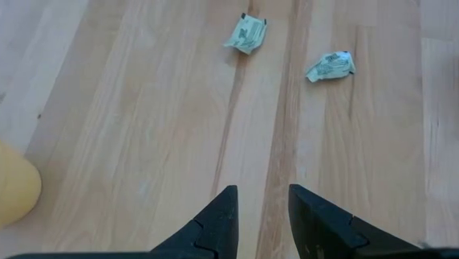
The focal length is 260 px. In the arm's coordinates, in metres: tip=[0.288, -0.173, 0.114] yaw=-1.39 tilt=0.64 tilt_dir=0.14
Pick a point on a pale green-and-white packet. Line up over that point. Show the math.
Pale green-and-white packet: at (246, 39)
Spot straight below the gripper: (245, 209)
Offset right in the picture ~ 0.004 m
Offset up in the picture ~ 0.175 m
Picture right, in the arm's axes = (cos(yaw), sin(yaw)) = (cos(-1.39), sin(-1.39)) = (0.180, -0.984)
Picture up, in the arm's axes = (-sin(yaw), cos(yaw)) = (0.984, 0.180)
Move = offset right * picture right + offset up * picture up = 0.004 * (0.180, -0.984) + 0.175 * (0.984, 0.180) = (0.173, 0.028) m
New position = tip + move = (0.288, -0.173) + (0.173, 0.028) = (0.461, -0.145) m
Length of the move = sqrt(0.173**2 + 0.028**2) = 0.175 m
Lined up before moving (within 0.02 m)? 0.175 >= 0.02, so no
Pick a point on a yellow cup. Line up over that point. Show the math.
Yellow cup: at (9, 177)
Spot straight below the gripper: (245, 209)
Offset right in the picture ~ -0.182 m
Offset up in the picture ~ 0.021 m
Picture right, in the arm's axes = (cos(yaw), sin(yaw)) = (cos(-1.39), sin(-1.39)) = (0.180, -0.984)
Picture up, in the arm's axes = (-sin(yaw), cos(yaw)) = (0.984, 0.180)
Move = offset right * picture right + offset up * picture up = -0.182 * (0.180, -0.984) + 0.021 * (0.984, 0.180) = (-0.012, 0.183) m
New position = tip + move = (0.288, -0.173) + (-0.012, 0.183) = (0.276, 0.010) m
Length of the move = sqrt((-0.012)**2 + 0.183**2) = 0.183 m
Lined up before moving (within 0.02 m)? 0.183 >= 0.02, so no
